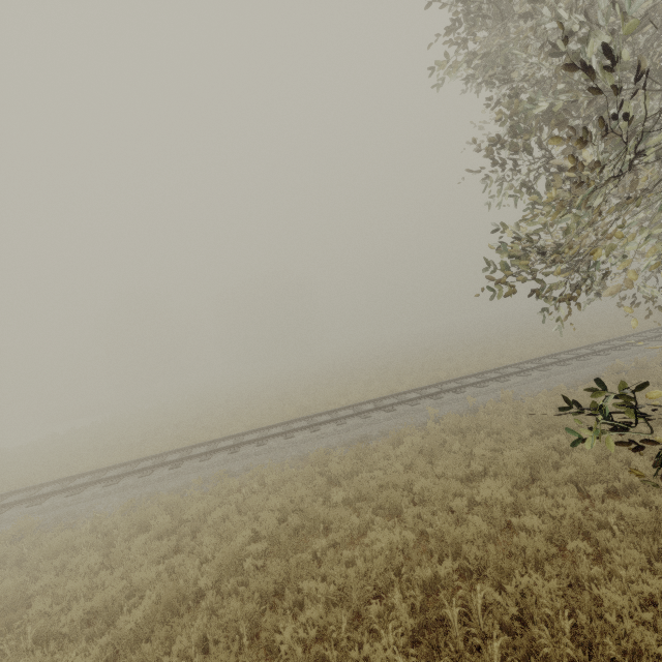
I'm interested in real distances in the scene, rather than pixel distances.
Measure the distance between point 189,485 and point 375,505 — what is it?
6593 mm

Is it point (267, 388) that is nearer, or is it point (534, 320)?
point (267, 388)

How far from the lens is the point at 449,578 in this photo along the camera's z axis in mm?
5441

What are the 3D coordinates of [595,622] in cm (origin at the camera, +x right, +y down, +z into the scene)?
(332, 366, 416)

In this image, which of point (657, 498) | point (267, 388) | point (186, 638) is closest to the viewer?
point (186, 638)

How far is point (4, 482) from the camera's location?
16.7m

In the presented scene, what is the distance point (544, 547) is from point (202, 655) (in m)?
5.33

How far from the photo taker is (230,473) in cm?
1130

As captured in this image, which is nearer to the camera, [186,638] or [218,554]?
[186,638]

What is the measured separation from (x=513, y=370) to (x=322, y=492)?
12.1 meters

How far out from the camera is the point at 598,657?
3.49 meters

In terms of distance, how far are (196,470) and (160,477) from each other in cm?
124

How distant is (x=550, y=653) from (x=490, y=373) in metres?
14.3

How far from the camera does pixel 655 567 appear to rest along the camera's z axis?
462cm

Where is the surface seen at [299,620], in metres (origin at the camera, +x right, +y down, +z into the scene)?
(-0.48, 4.40, 5.04)

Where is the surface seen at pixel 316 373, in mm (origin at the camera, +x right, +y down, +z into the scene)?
(-1470, 4207, 32438)

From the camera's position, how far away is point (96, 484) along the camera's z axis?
1218 cm

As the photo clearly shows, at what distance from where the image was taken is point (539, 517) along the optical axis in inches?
258

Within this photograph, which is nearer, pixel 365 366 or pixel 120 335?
pixel 365 366

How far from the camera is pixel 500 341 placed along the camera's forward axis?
92.9 ft

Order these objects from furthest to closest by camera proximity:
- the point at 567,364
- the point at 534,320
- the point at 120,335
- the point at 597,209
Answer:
the point at 120,335 → the point at 534,320 → the point at 567,364 → the point at 597,209
